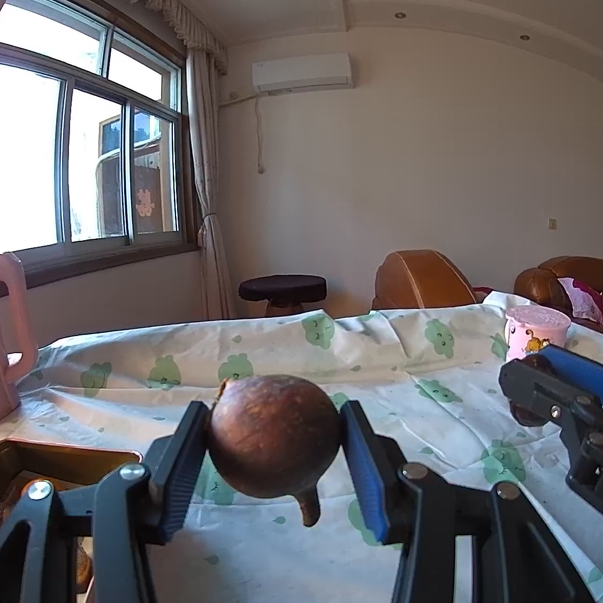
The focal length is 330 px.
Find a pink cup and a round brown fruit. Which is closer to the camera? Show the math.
Pink cup: at (535, 334), depth ~ 31.7 cm
Round brown fruit: at (274, 436), depth ~ 9.6 cm
Compare the depths: 9.6 < 31.7
Closer to the camera: round brown fruit
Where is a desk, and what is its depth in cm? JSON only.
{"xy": [283, 575], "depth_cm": 15.1}
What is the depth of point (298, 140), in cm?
226.8
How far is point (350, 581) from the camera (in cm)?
14.3
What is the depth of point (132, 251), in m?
1.656
